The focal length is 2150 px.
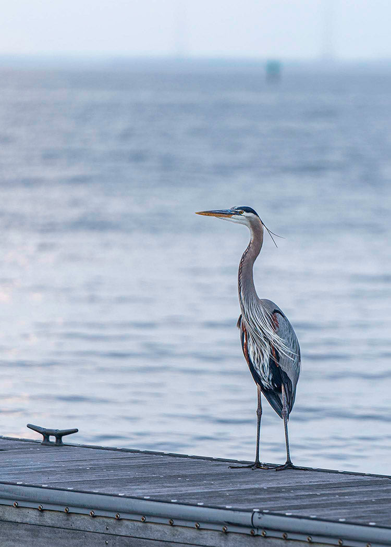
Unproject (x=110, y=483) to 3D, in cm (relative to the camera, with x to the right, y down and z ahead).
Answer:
(-52, 128, 1305)

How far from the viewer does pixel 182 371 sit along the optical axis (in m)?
27.9

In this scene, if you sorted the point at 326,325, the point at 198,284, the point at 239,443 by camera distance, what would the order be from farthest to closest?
the point at 198,284
the point at 326,325
the point at 239,443

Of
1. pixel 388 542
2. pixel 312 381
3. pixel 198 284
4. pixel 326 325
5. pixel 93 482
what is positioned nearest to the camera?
pixel 388 542

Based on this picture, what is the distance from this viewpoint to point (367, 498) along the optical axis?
12.5 metres

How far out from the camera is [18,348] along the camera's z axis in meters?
30.8

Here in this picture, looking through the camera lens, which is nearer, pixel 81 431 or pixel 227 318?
pixel 81 431

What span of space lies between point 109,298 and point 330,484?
24.8m

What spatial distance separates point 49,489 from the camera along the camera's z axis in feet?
40.9

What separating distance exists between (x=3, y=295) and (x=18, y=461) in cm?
2525

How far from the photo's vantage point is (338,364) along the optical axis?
2911 cm

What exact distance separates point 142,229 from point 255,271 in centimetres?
1453

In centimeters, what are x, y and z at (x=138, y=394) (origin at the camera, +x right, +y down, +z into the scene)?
(-69, 146, 2595)

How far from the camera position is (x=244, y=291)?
46.9 ft

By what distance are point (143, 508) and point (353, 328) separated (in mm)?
21883

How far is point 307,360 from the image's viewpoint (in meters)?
29.3

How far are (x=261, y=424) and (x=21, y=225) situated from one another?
3669 centimetres

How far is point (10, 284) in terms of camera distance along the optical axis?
41625mm

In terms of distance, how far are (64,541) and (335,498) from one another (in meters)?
1.59

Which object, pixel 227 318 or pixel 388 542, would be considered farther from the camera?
pixel 227 318

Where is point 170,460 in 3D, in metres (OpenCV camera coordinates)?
(-0.17, 1.28, 14.62)

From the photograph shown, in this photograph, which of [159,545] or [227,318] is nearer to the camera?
[159,545]

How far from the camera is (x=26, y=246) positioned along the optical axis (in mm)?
52094
